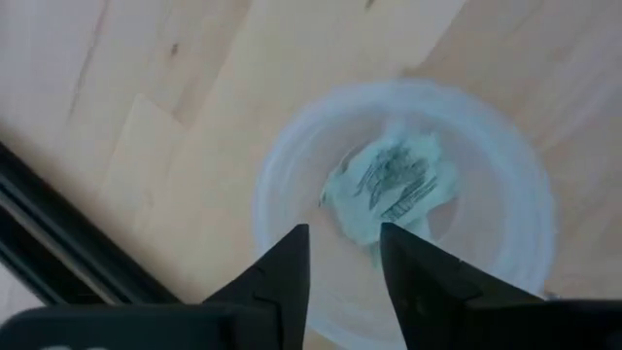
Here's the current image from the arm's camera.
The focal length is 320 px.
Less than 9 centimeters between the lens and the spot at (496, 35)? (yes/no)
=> No
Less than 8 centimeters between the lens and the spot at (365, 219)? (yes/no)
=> No
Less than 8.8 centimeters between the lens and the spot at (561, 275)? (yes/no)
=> No
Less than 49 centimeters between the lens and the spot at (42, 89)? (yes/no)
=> Yes
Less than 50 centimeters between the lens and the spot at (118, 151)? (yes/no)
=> Yes
